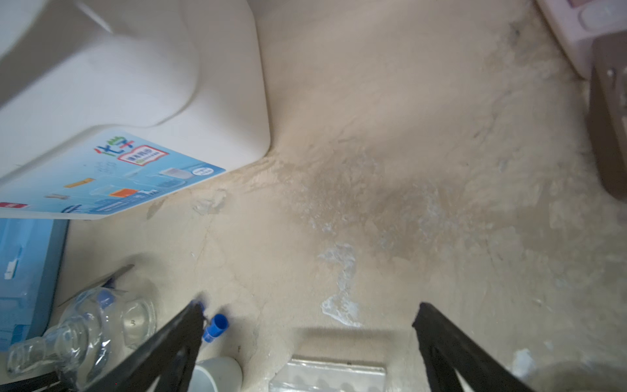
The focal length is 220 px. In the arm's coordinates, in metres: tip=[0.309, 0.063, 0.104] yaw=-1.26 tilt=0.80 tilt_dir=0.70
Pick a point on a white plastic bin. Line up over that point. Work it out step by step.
White plastic bin: pixel (134, 112)
Going straight down, the gripper lands at: (348, 290)
Gap right in the image ≈ -0.087 m
Gap up in the image ≈ 0.094 m
Image right, in the arm's axes = (cos(yaw), sin(yaw)) = (cos(-1.26), sin(-1.26)) = (0.306, -0.952)
Image up, in the arm's axes = (-sin(yaw), cos(yaw)) = (0.952, 0.306)
Move = gap right × image right + gap up × image up = -0.087 × (0.306, -0.952) + 0.094 × (0.952, 0.306) = (0.063, 0.112) m
Goal = tip + move = (0.309, 0.063) + (0.063, 0.112) = (0.372, 0.175) m
Length of the move = √(0.063² + 0.112²) = 0.129 m
Lined up before the move (within 0.02 m)? 0.129 ≥ 0.02, so no
